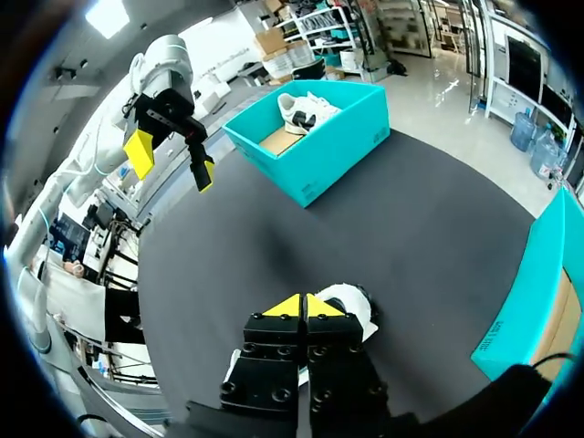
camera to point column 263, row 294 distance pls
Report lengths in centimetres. Its depth is about 33.2 centimetres.
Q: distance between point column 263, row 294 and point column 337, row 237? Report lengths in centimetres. Estimated: 17.0 centimetres.
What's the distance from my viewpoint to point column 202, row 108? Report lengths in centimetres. Point column 202, row 108 sits about 132.0 centimetres away.
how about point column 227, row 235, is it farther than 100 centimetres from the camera no
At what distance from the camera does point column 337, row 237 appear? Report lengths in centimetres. Maybe 33.9 centimetres.
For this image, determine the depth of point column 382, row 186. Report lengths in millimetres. Depth: 358 millimetres.
